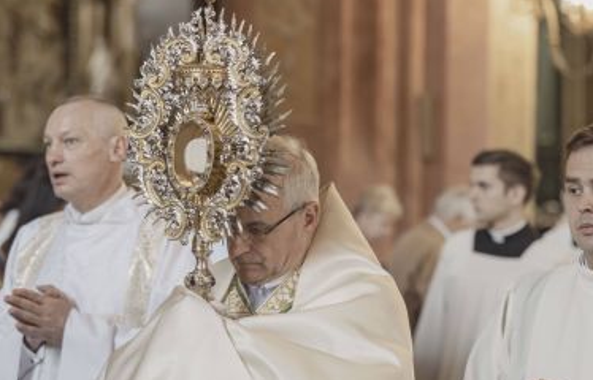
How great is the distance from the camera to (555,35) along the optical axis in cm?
1744

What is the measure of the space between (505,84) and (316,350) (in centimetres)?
956

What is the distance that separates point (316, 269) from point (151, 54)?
696 millimetres

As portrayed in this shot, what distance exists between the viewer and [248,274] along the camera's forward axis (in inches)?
150

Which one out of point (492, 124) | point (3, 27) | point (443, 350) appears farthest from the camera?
point (3, 27)

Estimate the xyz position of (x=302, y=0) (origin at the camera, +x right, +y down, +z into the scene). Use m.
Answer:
(0.05, -1.58, 12.32)

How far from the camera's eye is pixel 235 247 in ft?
12.4

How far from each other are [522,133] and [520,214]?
21.9 feet

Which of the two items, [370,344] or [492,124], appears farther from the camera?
[492,124]

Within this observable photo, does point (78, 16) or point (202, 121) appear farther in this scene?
point (78, 16)

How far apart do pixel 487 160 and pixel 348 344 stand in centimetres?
298

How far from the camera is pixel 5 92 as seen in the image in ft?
56.4

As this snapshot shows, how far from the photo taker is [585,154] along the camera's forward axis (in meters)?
3.82

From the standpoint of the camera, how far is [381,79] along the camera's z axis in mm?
12328

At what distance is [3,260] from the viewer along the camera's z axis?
6.01 meters

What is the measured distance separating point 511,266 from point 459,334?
38cm

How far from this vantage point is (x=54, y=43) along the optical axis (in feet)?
58.8

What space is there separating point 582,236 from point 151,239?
1.56 metres

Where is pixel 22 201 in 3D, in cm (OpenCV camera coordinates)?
(-137, 6, 740)

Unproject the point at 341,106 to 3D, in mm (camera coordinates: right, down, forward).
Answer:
(372, -686, 12190)

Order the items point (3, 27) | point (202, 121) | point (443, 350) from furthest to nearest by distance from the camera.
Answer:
point (3, 27) → point (443, 350) → point (202, 121)

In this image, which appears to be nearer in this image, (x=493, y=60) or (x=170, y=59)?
(x=170, y=59)

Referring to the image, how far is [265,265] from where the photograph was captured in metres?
3.80
